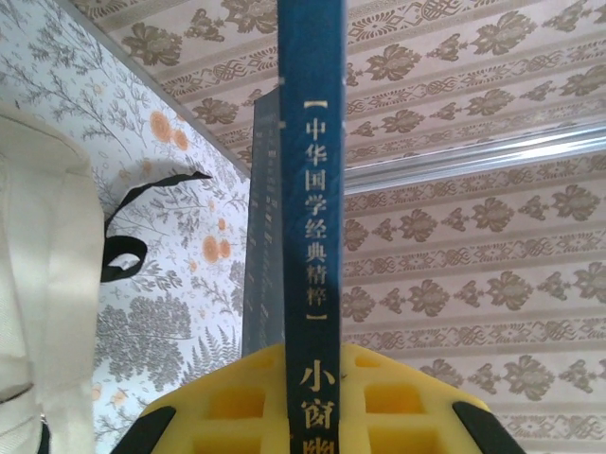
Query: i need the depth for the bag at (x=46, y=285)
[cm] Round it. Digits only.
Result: 27
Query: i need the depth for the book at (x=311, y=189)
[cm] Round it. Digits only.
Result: 6
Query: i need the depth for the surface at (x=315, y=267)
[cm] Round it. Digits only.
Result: 6
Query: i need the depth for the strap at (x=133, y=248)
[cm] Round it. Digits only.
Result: 37
